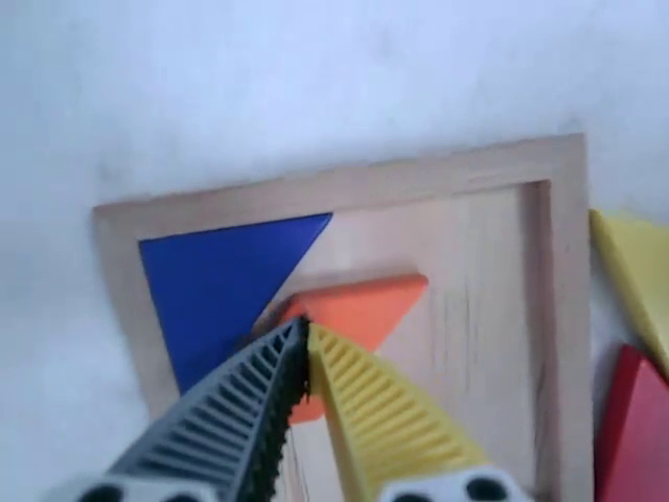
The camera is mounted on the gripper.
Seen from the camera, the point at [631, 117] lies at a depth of 11.9 cm.
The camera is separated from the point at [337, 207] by 11.8 cm.
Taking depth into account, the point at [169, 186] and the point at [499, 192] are 8.4 cm apart.
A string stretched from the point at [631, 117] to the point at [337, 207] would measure 7.8 cm.
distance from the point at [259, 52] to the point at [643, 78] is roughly 9.4 cm
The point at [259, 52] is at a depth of 11.2 cm.
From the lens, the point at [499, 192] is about 12.2 cm away.
